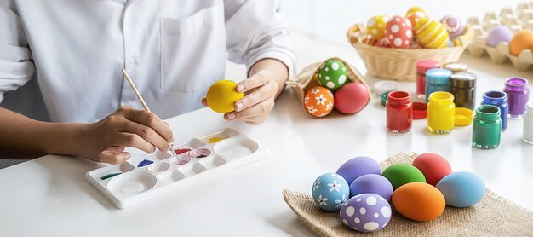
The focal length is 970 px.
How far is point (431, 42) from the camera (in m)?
1.536
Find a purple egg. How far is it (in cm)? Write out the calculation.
Position in the image: (366, 212)
Opposite edges: (341, 214), (392, 211)
Size in pixels = sqrt((392 - 341)**2 + (214 - 211)**2) = 51 px
Physical size ~ 5.8 cm
Depth = focal length * physical size / size in pixels = 970 * 5.8 / 51 = 110.3 cm
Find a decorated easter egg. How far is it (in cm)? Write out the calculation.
Position in the image: (419, 201)
Opposite edges: (392, 197), (445, 206)
Size in pixels = sqrt((445 - 392)**2 + (206 - 197)**2) = 54 px
Physical size ~ 6.1 cm
Depth = focal length * physical size / size in pixels = 970 * 6.1 / 54 = 109.6 cm
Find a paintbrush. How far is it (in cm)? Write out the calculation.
Position in the image: (141, 100)
Opposite edges: (123, 68), (175, 155)
Size in pixels = sqrt((175 - 123)**2 + (155 - 68)**2) = 101 px
Physical size ~ 13.5 cm
Depth = focal length * physical size / size in pixels = 970 * 13.5 / 101 = 129.7 cm
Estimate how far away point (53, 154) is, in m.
1.330
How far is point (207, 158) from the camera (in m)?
1.278
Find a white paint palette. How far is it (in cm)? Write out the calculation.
Position in the image: (175, 167)
Opposite edges: (94, 186), (266, 148)
Size in pixels = sqrt((266 - 94)**2 + (186 - 148)**2) = 176 px
Physical size ~ 22.9 cm
Depth = focal length * physical size / size in pixels = 970 * 22.9 / 176 = 126.2 cm
